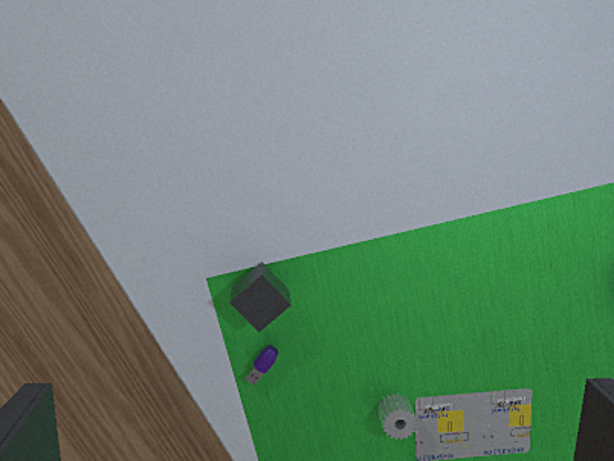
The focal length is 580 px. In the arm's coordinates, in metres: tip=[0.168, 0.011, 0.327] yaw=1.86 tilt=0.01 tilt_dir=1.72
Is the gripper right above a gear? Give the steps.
Gear: at (397, 415)
Where the gripper would land: (279, 187)
Gap right in the image ≈ 0.082 m
Gap up in the image ≈ -0.158 m
Image right, in the arm's axes = (cos(yaw), sin(yaw)) = (cos(1.86), sin(1.86)) = (-0.285, 0.958)
Image up, in the arm's axes = (-sin(yaw), cos(yaw)) = (-0.958, -0.285)
Move = gap right × image right + gap up × image up = 0.082 × (-0.285, 0.958) + (-0.158) × (-0.958, -0.285) = (0.128, 0.124) m
New position = tip + move = (0.168, 0.011) + (0.128, 0.124) = (0.296, 0.135) m
Length of the move = √(0.128² + 0.124²) = 0.178 m
Lined up (within 0.02 m)? 0.178 ≥ 0.02, so no
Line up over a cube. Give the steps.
Cube: at (260, 296)
Where the gripper would land: (279, 187)
Gap right in the image ≈ -0.013 m
Gap up in the image ≈ -0.066 m
Image right, in the arm's axes = (cos(yaw), sin(yaw)) = (cos(1.86), sin(1.86)) = (-0.285, 0.958)
Image up, in the arm's axes = (-sin(yaw), cos(yaw)) = (-0.958, -0.285)
Move = gap right × image right + gap up × image up = -0.013 × (-0.285, 0.958) + (-0.066) × (-0.958, -0.285) = (0.067, 0.006) m
New position = tip + move = (0.168, 0.011) + (0.067, 0.006) = (0.235, 0.017) m
Length of the move = √(0.067² + 0.006²) = 0.067 m
Already lined up (within 0.02 m)? 0.067 ≥ 0.02, so no
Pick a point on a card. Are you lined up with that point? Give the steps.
Card: at (472, 425)
Where the gripper would land: (279, 187)
Gap right in the image ≈ 0.144 m
Gap up in the image ≈ -0.179 m
Image right, in the arm's axes = (cos(yaw), sin(yaw)) = (cos(1.86), sin(1.86)) = (-0.285, 0.958)
Image up, in the arm's axes = (-sin(yaw), cos(yaw)) = (-0.958, -0.285)
Move = gap right × image right + gap up × image up = 0.144 × (-0.285, 0.958) + (-0.179) × (-0.958, -0.285) = (0.130, 0.189) m
New position = tip + move = (0.168, 0.011) + (0.130, 0.189) = (0.298, 0.200) m
Length of the move = √(0.130² + 0.189²) = 0.229 m
Lined up (within 0.02 m)? 0.229 ≥ 0.02, so no
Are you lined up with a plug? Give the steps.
Plug: at (261, 364)
Where the gripper would land: (279, 187)
Gap right in the image ≈ -0.012 m
Gap up in the image ≈ -0.122 m
Image right, in the arm's axes = (cos(yaw), sin(yaw)) = (cos(1.86), sin(1.86)) = (-0.285, 0.958)
Image up, in the arm's axes = (-sin(yaw), cos(yaw)) = (-0.958, -0.285)
Move = gap right × image right + gap up × image up = -0.012 × (-0.285, 0.958) + (-0.122) × (-0.958, -0.285) = (0.120, 0.023) m
New position = tip + move = (0.168, 0.011) + (0.120, 0.023) = (0.288, 0.034) m
Length of the move = √(0.120² + 0.023²) = 0.122 m
Lined up (within 0.02 m)? 0.122 ≥ 0.02, so no
